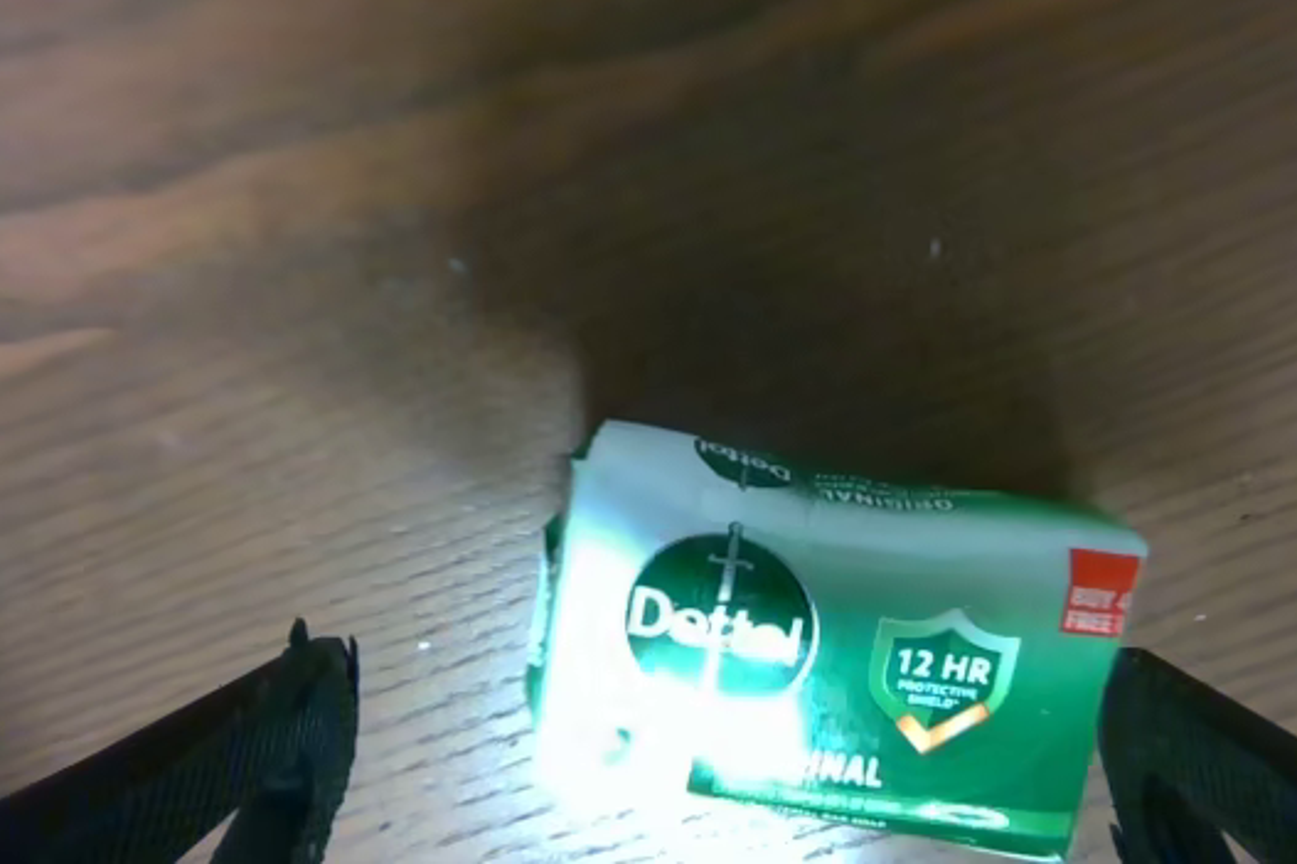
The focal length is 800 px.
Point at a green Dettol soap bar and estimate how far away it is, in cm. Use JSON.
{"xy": [823, 638], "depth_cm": 11.3}
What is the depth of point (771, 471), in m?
0.123
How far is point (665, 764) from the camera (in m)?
0.117
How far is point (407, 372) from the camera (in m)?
0.139
